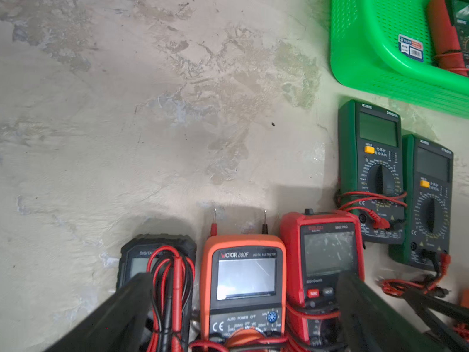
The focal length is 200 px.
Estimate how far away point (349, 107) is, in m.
0.259
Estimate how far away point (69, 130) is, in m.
0.194
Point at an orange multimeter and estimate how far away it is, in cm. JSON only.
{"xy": [242, 290], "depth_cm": 17.7}
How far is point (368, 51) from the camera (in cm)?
20.7
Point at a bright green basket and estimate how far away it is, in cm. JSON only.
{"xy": [371, 67], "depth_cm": 22.4}
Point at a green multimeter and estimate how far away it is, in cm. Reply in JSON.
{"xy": [428, 159], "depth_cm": 28.0}
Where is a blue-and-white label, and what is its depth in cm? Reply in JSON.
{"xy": [410, 47], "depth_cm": 32.6}
